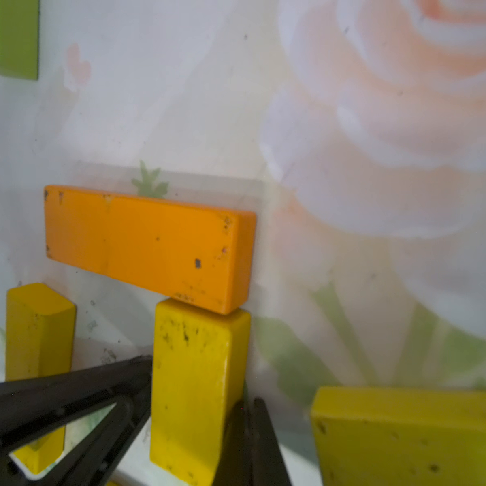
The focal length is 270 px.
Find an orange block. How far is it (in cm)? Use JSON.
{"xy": [176, 248], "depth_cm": 8.6}
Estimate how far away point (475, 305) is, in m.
0.068
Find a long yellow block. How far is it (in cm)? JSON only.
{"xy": [201, 339], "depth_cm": 8.7}
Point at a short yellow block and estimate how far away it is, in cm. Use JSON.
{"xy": [392, 436], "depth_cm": 6.7}
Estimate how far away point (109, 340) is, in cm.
12.7
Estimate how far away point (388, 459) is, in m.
0.068
